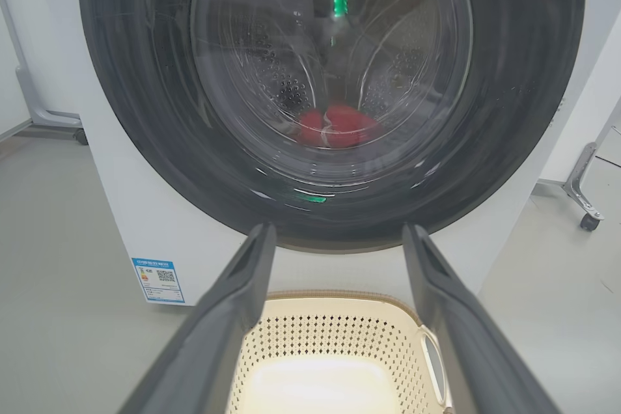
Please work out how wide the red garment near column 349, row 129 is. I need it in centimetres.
roughly 5.9 cm
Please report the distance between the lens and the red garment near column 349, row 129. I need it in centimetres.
Approximately 44.7 cm.
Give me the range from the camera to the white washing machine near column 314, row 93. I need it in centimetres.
Roughly 42.5 cm.
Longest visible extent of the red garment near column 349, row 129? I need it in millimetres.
112 mm.
